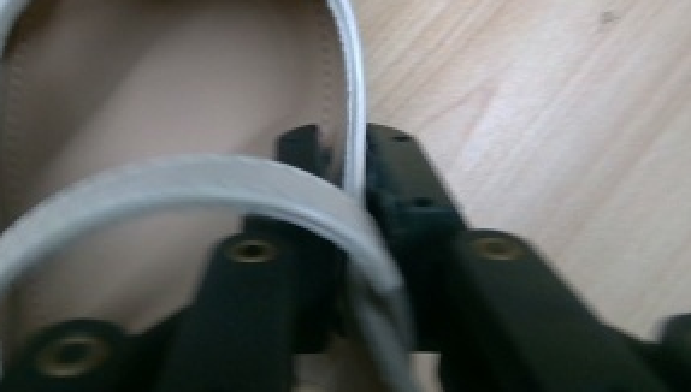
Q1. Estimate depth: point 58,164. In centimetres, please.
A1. 10.2 cm

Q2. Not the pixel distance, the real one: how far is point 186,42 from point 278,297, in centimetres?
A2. 7.8 cm

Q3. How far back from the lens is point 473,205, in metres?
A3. 0.134 m

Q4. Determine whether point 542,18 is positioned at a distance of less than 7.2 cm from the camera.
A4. no

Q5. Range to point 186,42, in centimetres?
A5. 12.1 cm

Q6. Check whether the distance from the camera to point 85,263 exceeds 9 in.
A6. no

